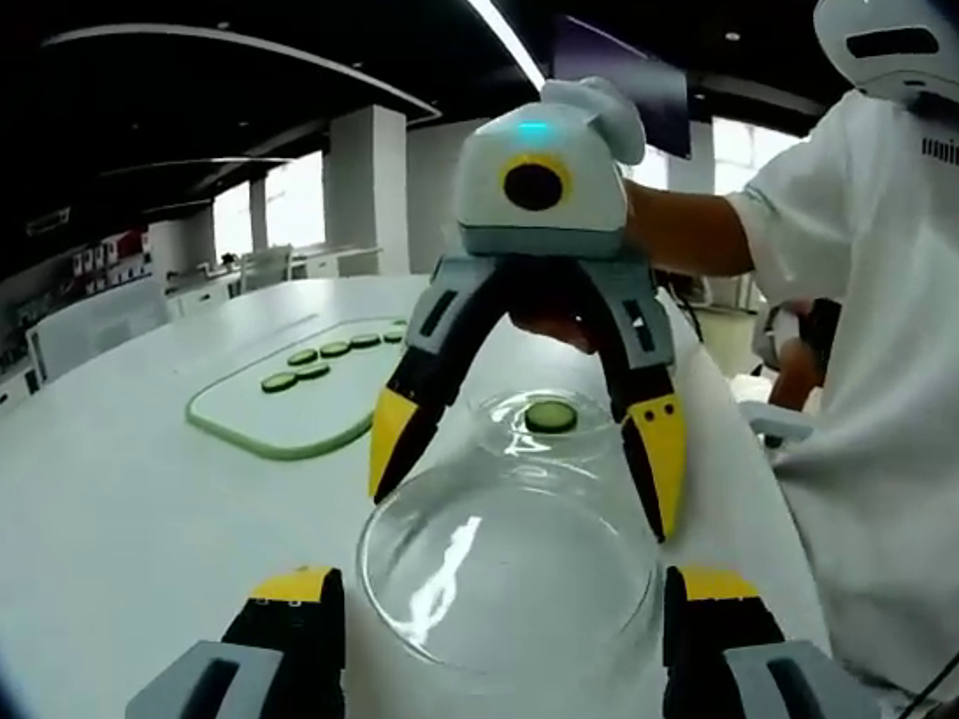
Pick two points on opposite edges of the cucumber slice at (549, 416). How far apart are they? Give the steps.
Real span: about 3.2 cm
Opposite edges: (526, 416), (576, 416)
Span in the image = 576 - 526 = 50 px
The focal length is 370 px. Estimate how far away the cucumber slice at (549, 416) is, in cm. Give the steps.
Distance from the camera = focal length * real span / span in the image = 370 * 3.2 / 50 = 23.7 cm
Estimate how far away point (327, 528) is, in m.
0.15
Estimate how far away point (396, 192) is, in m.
4.13
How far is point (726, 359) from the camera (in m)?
2.55
